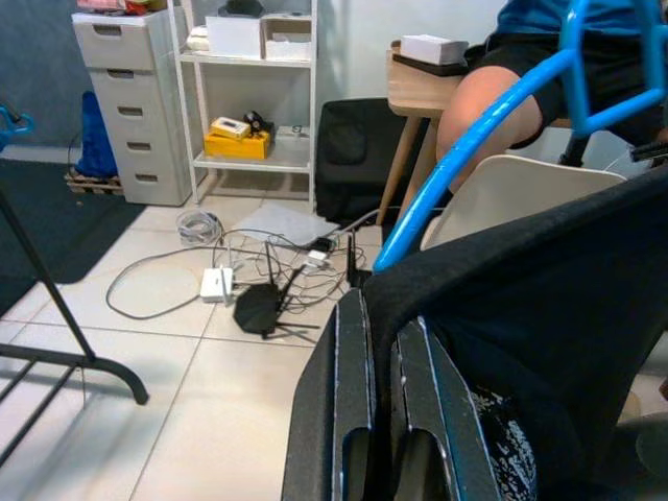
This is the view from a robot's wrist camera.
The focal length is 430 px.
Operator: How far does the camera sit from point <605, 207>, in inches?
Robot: 4
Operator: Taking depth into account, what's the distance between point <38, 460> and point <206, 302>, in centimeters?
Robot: 56
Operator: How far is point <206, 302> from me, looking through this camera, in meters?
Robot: 1.33
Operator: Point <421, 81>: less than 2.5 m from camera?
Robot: yes
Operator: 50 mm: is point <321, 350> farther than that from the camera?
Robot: yes
